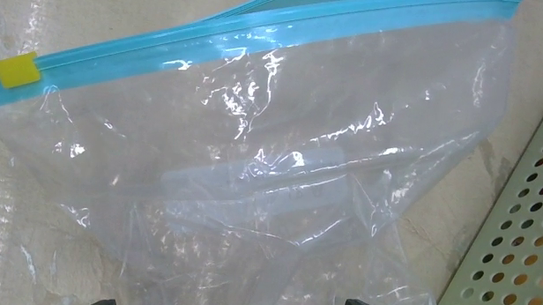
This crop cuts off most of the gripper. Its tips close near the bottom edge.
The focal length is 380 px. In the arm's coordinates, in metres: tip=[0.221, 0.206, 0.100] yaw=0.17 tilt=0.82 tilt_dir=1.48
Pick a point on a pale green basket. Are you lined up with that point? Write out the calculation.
Pale green basket: at (500, 301)
Spot straight below the gripper: (191, 275)
Offset right in the picture ~ 0.184 m
Offset up in the picture ~ -0.018 m
Picture right, in the arm's axes = (cos(yaw), sin(yaw)) = (cos(0.17), sin(0.17)) = (0.986, 0.169)
Picture up, in the arm's axes = (-sin(yaw), cos(yaw)) = (-0.169, 0.986)
Move = offset right * picture right + offset up * picture up = 0.184 * (0.986, 0.169) + (-0.018) * (-0.169, 0.986) = (0.184, 0.013) m
Target = tip + move = (0.221, 0.206) + (0.184, 0.013) = (0.405, 0.219) m
Distance to move = sqrt(0.184**2 + 0.013**2) = 0.184 m
Lined up (within 0.02 m)? 0.184 >= 0.02, so no
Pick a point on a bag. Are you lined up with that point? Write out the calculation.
Bag: at (235, 138)
Spot straight below the gripper: (191, 275)
Offset right in the picture ~ 0.005 m
Offset up in the picture ~ 0.066 m
Picture right, in the arm's axes = (cos(yaw), sin(yaw)) = (cos(0.17), sin(0.17)) = (0.986, 0.169)
Picture up, in the arm's axes = (-sin(yaw), cos(yaw)) = (-0.169, 0.986)
Move = offset right * picture right + offset up * picture up = 0.005 * (0.986, 0.169) + 0.066 * (-0.169, 0.986) = (-0.006, 0.066) m
Target = tip + move = (0.221, 0.206) + (-0.006, 0.066) = (0.215, 0.272) m
Distance to move = sqrt((-0.006)**2 + 0.066**2) = 0.066 m
Lined up (within 0.02 m)? 0.066 >= 0.02, so no
